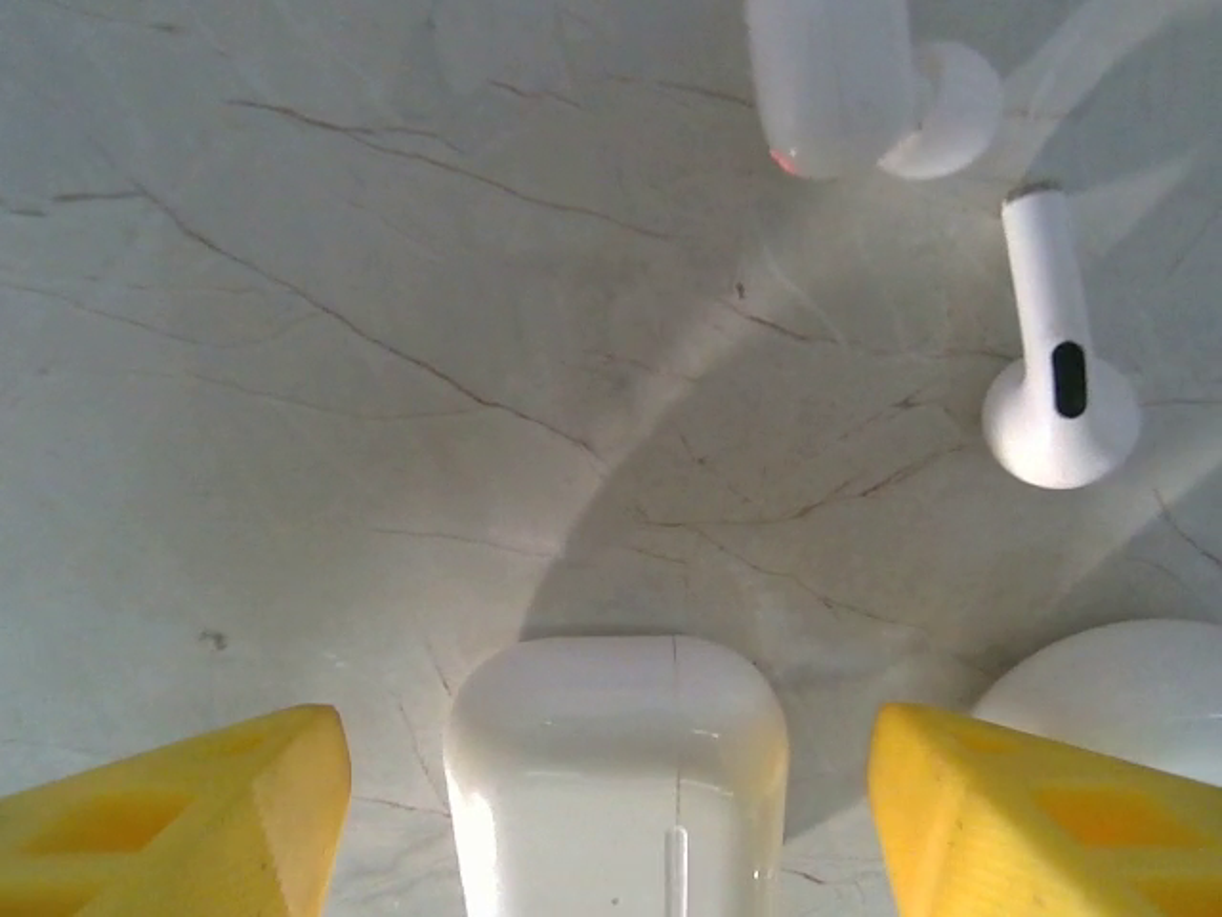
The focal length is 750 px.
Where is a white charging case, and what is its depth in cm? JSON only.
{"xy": [617, 765], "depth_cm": 8.6}
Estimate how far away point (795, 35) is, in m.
0.065
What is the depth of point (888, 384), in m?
0.089
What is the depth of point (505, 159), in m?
0.081
